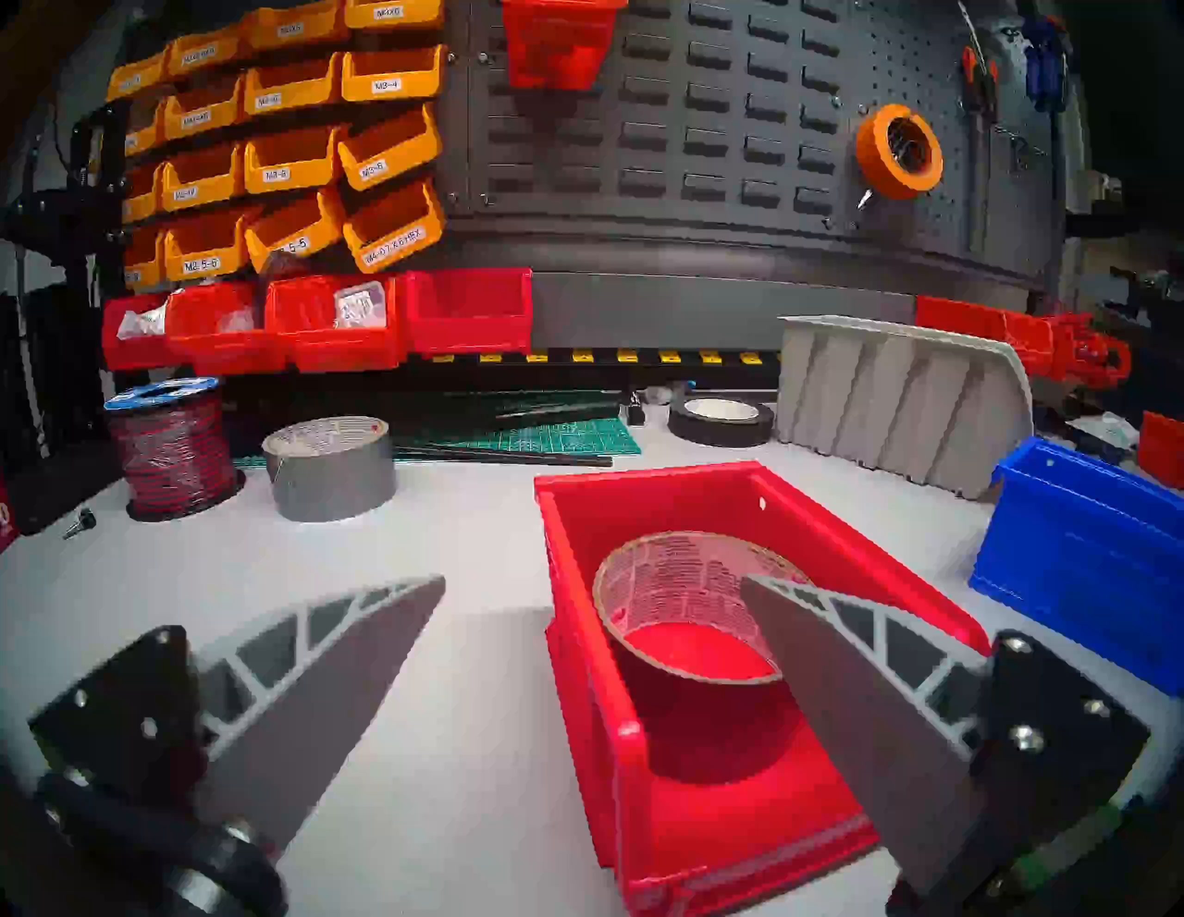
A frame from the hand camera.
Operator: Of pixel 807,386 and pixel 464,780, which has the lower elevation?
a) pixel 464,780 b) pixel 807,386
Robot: a)
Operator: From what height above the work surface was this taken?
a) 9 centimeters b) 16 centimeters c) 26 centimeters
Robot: b)
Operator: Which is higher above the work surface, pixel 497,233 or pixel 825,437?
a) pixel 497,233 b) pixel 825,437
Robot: a)
